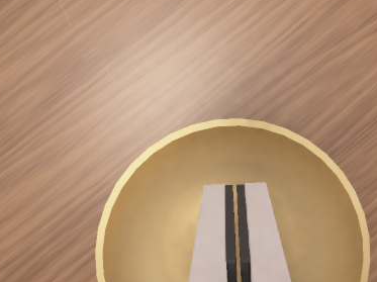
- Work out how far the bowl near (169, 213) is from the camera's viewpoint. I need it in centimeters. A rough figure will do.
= 23
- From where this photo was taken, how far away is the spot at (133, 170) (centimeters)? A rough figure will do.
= 21
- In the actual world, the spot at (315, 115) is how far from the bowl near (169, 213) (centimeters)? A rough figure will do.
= 9
